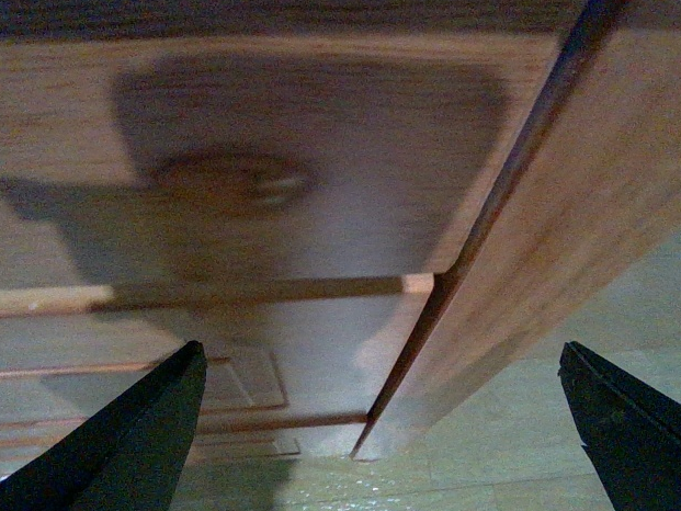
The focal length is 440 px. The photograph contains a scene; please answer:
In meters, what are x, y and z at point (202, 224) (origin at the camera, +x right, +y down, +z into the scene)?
(-0.023, -0.005, 0.072)

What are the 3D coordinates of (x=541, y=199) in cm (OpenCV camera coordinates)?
(3.3, -0.9, 7.2)

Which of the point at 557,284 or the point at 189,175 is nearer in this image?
the point at 189,175

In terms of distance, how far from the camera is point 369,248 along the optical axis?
8.2 centimetres

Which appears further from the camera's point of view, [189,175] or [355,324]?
[355,324]

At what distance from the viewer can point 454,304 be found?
0.334 feet

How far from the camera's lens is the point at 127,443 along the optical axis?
0.071 metres

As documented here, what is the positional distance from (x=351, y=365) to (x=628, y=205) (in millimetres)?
97

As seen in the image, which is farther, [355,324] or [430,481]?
[430,481]

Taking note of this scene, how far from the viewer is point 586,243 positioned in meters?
0.082

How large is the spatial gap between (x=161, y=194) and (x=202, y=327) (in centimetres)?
5.3

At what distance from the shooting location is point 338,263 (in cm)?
8.5

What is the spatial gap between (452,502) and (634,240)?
1.414ft

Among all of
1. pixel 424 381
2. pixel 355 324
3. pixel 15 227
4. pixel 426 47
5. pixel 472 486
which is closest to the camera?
pixel 426 47

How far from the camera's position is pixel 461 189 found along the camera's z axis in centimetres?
7.0

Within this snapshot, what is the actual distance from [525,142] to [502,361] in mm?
103

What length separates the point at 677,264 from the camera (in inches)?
22.94

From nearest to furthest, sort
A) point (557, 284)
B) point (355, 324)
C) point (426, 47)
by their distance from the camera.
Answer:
point (426, 47), point (557, 284), point (355, 324)

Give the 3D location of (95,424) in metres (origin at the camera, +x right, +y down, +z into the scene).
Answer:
(-0.041, 0.028, 0.072)

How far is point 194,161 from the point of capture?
0.200 feet

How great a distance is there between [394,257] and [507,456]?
17.83 inches

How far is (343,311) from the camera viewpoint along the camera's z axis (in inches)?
4.32
